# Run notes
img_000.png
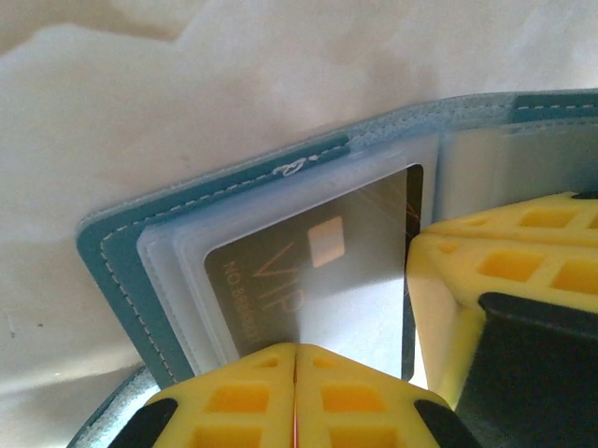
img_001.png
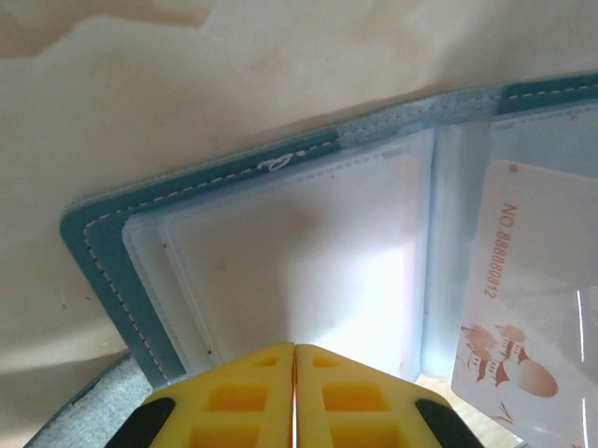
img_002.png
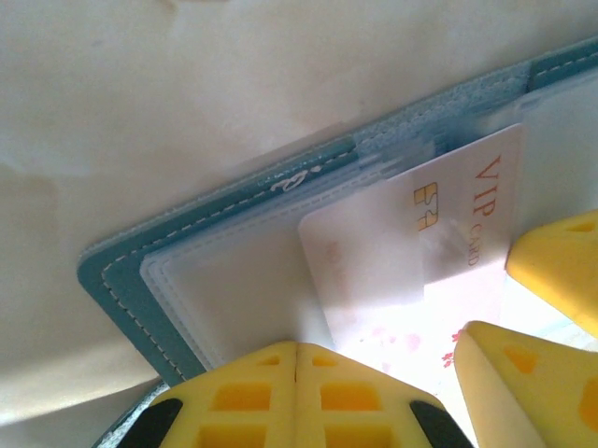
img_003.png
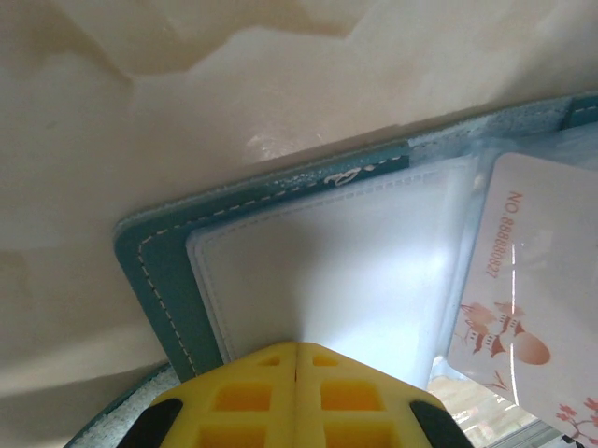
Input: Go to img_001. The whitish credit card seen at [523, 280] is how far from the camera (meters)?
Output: 0.082m
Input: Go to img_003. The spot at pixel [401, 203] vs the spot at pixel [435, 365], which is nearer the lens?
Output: the spot at pixel [401, 203]
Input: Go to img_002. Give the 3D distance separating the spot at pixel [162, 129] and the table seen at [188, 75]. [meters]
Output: 0.010m
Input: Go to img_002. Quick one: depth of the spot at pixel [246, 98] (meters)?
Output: 0.064m
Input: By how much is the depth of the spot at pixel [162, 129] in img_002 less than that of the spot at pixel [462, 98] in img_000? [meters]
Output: 0.024m
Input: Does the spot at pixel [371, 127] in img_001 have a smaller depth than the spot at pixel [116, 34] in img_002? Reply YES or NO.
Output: NO
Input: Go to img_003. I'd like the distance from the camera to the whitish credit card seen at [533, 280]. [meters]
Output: 0.082m
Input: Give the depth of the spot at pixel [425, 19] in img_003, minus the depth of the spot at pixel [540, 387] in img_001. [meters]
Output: -0.024m
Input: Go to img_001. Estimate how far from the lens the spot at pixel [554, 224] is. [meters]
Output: 0.074m
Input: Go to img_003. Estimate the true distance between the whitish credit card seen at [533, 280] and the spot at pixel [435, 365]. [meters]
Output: 0.056m
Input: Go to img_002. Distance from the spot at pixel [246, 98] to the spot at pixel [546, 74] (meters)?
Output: 0.070m
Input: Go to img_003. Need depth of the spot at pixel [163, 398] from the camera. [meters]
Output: 0.064m
